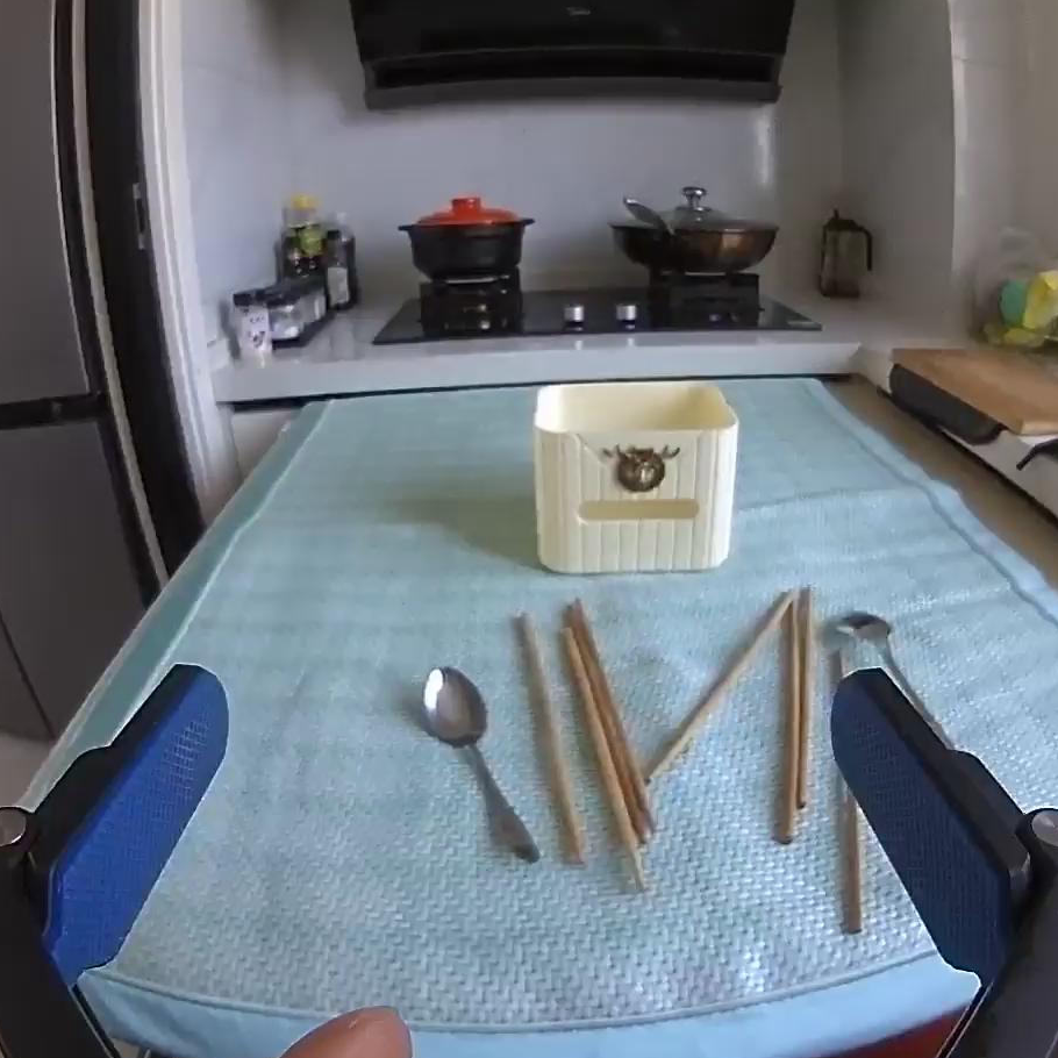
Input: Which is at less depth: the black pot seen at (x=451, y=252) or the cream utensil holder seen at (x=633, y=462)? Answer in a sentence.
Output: Of the black pot seen at (x=451, y=252) and the cream utensil holder seen at (x=633, y=462), the lower depth value goes to the cream utensil holder.
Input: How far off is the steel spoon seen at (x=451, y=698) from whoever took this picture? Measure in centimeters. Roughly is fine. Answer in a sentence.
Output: Relative to the camera, the steel spoon seen at (x=451, y=698) sits at a depth of 43 cm.
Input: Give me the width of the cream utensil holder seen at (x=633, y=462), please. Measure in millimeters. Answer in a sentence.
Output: The physical width of the cream utensil holder seen at (x=633, y=462) comes out to 159 mm.
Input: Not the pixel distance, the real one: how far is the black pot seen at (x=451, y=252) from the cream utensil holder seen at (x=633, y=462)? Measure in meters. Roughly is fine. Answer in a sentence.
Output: In the real scene, the black pot seen at (x=451, y=252) and the cream utensil holder seen at (x=633, y=462) are separated by 0.82 m, point to point.
